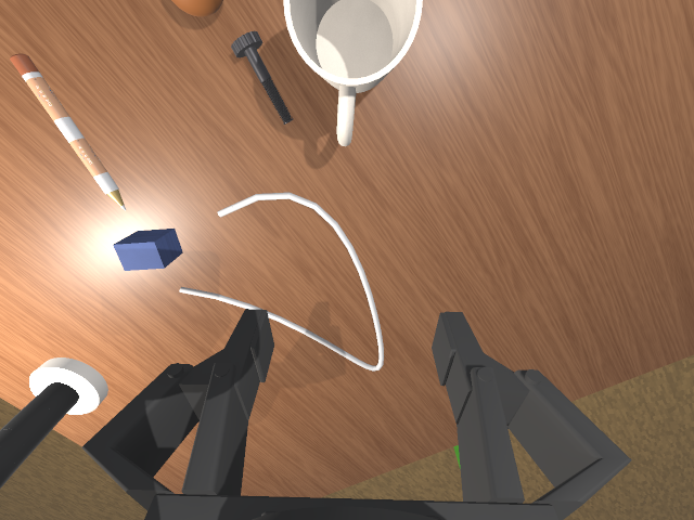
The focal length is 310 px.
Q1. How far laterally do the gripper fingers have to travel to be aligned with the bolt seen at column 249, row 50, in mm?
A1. 83 millimetres left

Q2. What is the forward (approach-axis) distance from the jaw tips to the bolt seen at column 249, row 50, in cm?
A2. 20.3 centimetres

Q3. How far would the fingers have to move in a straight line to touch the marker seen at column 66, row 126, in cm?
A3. 32.6 centimetres

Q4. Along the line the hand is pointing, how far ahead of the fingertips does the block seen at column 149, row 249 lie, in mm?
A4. 155 millimetres

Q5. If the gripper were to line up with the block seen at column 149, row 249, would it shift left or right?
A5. left

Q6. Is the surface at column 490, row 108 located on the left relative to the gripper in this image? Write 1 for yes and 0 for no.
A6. 0

